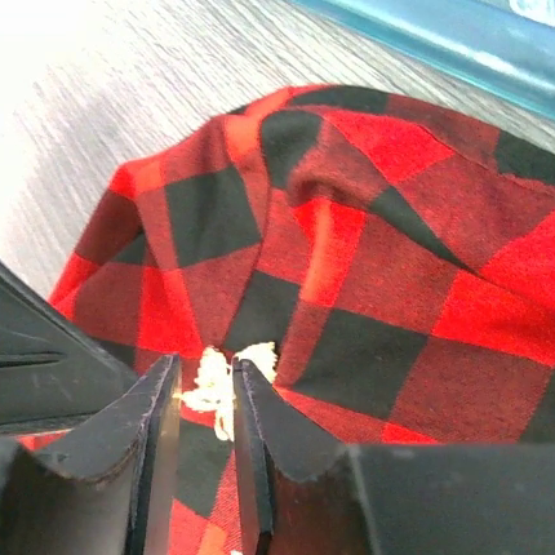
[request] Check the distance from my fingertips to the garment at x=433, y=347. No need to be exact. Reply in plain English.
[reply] The garment at x=433, y=347 lies roughly 8 centimeters from the fingertips.
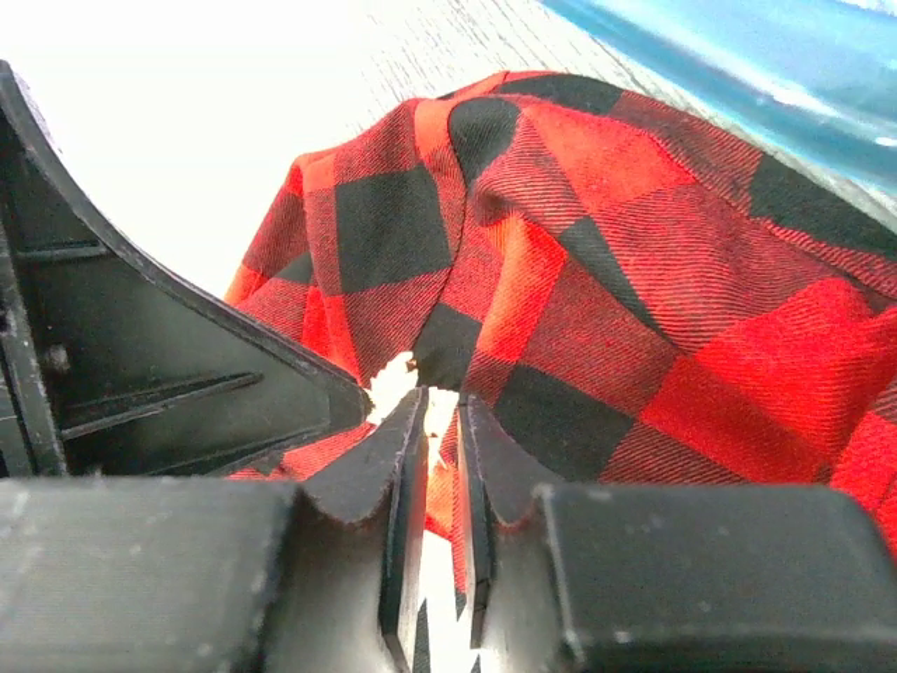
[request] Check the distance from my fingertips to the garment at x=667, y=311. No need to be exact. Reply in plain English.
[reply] The garment at x=667, y=311 lies roughly 7 centimeters from the fingertips.
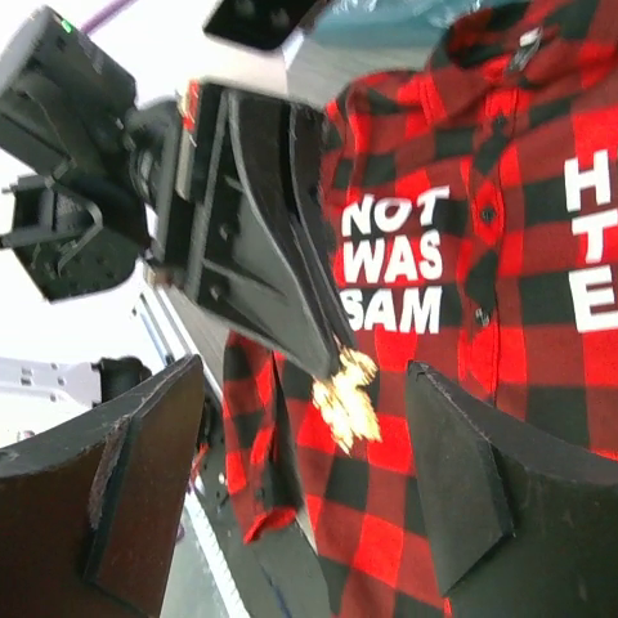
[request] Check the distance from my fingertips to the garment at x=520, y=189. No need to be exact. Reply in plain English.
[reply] The garment at x=520, y=189 lies roughly 29 centimeters from the fingertips.
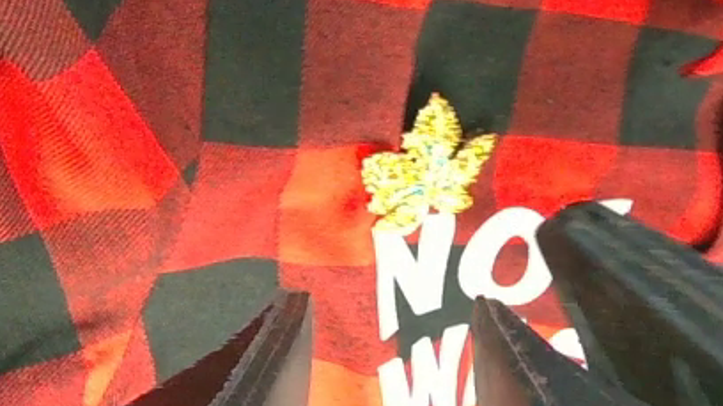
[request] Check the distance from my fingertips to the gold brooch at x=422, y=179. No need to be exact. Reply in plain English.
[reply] The gold brooch at x=422, y=179 lies roughly 6 centimeters from the fingertips.
